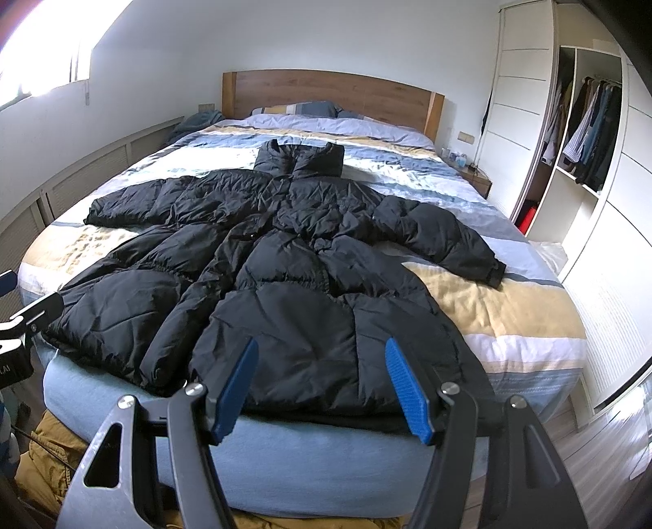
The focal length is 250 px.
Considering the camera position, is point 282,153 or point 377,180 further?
point 377,180

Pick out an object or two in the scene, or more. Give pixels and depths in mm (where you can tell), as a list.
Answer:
- open wardrobe [579, 134]
- nightstand [475, 175]: 1658 mm

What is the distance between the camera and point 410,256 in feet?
1.690

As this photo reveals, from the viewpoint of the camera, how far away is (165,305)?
0.819 feet

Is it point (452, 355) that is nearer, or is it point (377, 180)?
point (452, 355)

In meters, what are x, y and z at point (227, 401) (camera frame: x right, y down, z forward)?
(-0.031, 0.042, 0.071)

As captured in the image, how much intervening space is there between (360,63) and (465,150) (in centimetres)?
123.1

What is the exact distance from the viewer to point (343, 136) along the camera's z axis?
144.3 centimetres

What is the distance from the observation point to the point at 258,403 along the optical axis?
7.32 inches

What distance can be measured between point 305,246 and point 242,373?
0.304 metres

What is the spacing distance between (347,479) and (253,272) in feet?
0.901

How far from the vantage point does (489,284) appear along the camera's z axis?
1.542ft

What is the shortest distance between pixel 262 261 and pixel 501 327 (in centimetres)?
45.2

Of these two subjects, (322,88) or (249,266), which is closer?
(249,266)

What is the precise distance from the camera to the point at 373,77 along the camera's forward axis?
4.927 ft

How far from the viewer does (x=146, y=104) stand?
1194 mm

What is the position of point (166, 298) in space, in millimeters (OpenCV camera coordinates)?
(-185, 28, 256)

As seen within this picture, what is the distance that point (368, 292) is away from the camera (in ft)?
1.132
